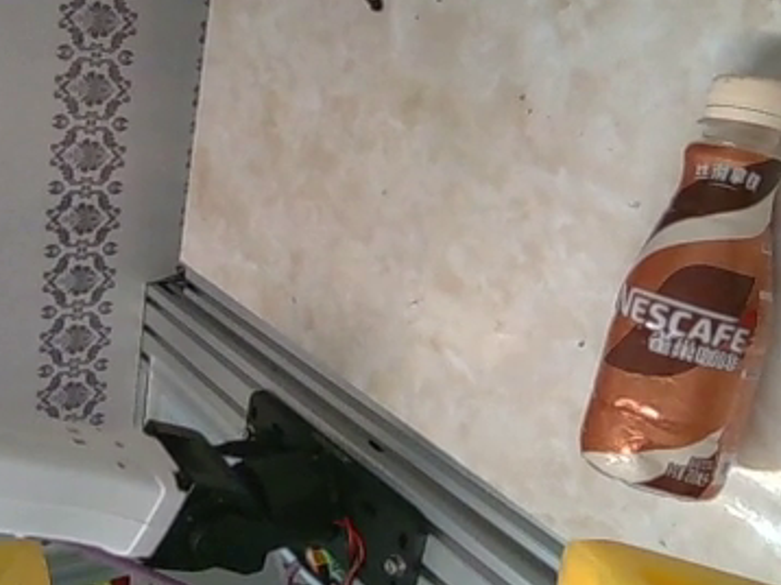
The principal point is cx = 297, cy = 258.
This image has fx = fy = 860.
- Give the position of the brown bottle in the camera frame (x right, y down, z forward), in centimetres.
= [14.8, 3.1, 32.1]
